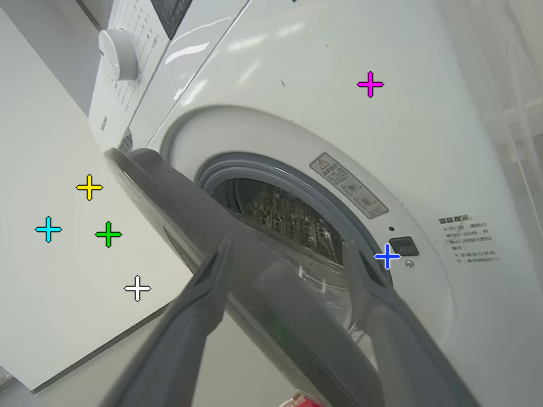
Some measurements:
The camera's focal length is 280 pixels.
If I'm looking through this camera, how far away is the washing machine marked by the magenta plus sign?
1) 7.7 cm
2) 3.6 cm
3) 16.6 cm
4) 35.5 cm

3)

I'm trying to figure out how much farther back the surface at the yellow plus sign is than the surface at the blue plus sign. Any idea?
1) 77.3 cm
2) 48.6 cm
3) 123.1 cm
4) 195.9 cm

3)

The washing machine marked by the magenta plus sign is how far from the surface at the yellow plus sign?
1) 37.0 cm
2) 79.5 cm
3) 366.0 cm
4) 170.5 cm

4)

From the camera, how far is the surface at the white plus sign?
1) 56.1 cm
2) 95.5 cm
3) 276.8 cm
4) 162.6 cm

4)

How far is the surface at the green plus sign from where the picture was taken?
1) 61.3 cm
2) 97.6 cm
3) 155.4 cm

3)

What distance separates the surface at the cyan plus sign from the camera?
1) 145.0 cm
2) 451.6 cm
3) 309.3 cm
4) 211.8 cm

1)

